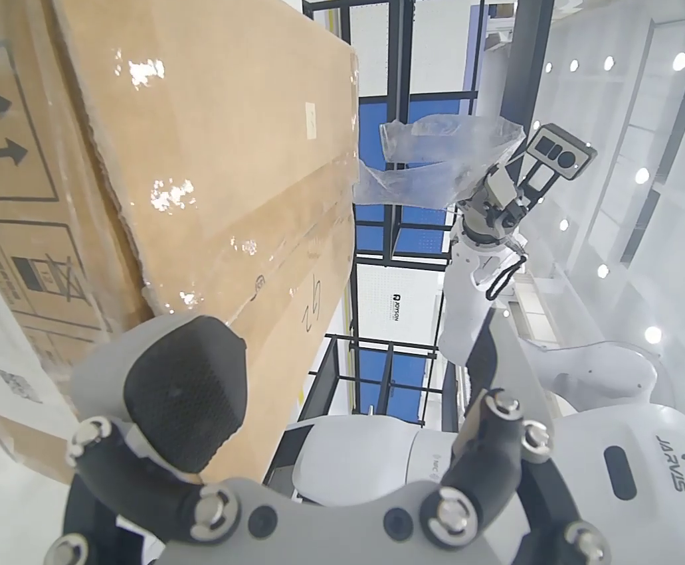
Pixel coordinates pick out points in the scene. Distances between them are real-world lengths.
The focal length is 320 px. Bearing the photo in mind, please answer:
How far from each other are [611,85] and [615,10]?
0.960 meters

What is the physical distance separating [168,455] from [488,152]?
34.3cm

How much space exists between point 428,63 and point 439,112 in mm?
372

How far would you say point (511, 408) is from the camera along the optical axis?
77 mm

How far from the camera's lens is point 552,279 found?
468.3 cm

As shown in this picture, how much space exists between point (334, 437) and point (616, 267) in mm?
5062

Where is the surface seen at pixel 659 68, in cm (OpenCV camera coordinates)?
(370.5, -251.6, 354.5)

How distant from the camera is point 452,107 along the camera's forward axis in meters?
2.660

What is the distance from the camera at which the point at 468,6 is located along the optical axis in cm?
230.0

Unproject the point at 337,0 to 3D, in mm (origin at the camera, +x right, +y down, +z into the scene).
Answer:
(-17, -943, 1060)

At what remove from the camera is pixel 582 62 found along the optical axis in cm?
451.7

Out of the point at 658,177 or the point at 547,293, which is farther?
the point at 547,293

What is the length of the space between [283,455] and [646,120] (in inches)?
214.81

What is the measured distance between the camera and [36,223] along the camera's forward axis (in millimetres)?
77

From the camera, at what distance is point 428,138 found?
33.6 cm

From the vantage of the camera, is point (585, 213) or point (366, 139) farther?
point (585, 213)

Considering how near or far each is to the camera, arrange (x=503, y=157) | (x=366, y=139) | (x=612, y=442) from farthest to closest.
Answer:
(x=366, y=139)
(x=612, y=442)
(x=503, y=157)

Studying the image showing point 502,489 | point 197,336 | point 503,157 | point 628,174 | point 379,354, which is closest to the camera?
point 502,489

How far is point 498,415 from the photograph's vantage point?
75 millimetres

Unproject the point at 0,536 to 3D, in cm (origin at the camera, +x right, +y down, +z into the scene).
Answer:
(-22.5, 16.7, 16.9)

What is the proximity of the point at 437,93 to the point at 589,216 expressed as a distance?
326.1 centimetres

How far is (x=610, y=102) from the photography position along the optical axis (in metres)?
4.121

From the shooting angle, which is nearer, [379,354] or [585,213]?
[379,354]
